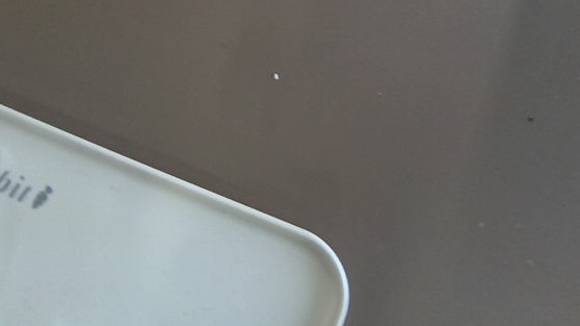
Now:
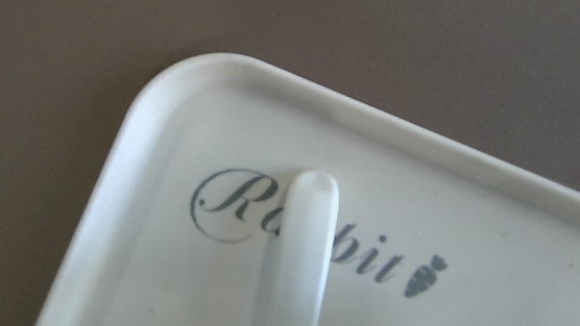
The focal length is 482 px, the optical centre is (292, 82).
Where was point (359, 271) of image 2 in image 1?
[10, 195]
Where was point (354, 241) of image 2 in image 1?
[8, 179]
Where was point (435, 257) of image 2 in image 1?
[47, 187]
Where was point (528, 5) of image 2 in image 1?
[102, 51]
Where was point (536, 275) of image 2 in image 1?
[96, 194]
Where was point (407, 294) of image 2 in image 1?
[33, 206]
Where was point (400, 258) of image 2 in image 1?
[30, 188]
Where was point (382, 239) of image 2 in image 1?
[22, 178]
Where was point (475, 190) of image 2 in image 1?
[68, 150]
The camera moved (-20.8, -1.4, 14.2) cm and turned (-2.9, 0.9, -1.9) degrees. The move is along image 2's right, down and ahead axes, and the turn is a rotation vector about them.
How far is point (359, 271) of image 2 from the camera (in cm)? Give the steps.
Same point in image 1: (10, 195)
Lens distortion: small
With the camera's turn undone = (10, 195) rotated by (2.9, -0.9, 1.9) degrees = (-1, 161)
Parallax in x = -1 - 359 = -360 px
Pixels from centre = -1 - 292 = -293 px
Depth = (focal length * move right - pixels from centre * move ahead) / parallax = (482 * (-20.8) - (-293) * 14.2) / (-360) = (-10025.6 - (-4160.6)) / (-360) = -5865 / (-360) = 16.3 cm
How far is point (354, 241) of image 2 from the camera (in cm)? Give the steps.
Same point in image 1: (8, 179)
Lens distortion: small
With the camera's turn undone = (8, 179) rotated by (2.9, -0.9, 1.9) degrees = (-3, 145)
Parallax in x = -3 - 354 = -357 px
Pixels from centre = -3 - 292 = -295 px
Depth = (focal length * move right - pixels from centre * move ahead) / parallax = (482 * (-20.8) - (-295) * 14.2) / (-357) = (-10025.6 - (-4189)) / (-357) = -5836.6 / (-357) = 16.3 cm
